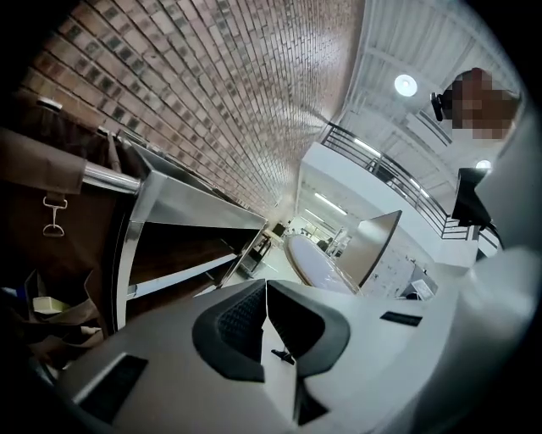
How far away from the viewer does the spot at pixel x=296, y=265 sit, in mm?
251 mm
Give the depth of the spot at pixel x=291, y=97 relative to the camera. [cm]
101.5 cm
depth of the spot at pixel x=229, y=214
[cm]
36.4 cm
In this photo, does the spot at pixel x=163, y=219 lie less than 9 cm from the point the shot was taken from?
no
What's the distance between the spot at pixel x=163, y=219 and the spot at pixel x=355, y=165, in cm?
332.8 cm
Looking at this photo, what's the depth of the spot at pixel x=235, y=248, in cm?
85.9 cm
